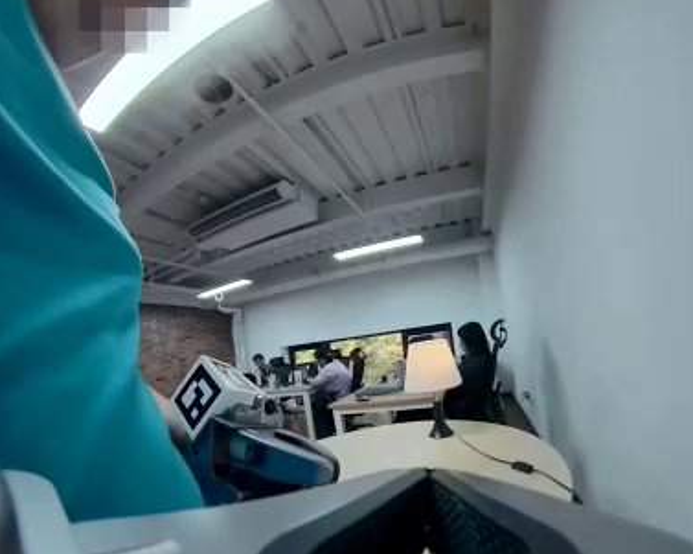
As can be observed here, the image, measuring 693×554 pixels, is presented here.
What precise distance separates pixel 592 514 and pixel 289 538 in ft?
0.276

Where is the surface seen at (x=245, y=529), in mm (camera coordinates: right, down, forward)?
(-30, 59, 54)

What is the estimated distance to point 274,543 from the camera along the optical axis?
0.050 m

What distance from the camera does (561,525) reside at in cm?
4.0

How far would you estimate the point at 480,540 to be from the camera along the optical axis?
5.3 cm

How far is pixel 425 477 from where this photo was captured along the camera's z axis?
0.278 ft

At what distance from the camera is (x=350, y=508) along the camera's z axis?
65mm

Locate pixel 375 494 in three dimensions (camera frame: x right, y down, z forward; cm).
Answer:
(0.5, 7.0, 7.4)

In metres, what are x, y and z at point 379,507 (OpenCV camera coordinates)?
(0.006, 0.068, 0.067)

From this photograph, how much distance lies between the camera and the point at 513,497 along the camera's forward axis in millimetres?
60

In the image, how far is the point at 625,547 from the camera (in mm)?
24

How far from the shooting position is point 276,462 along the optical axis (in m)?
0.215

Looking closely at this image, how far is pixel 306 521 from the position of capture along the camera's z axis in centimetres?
5.9
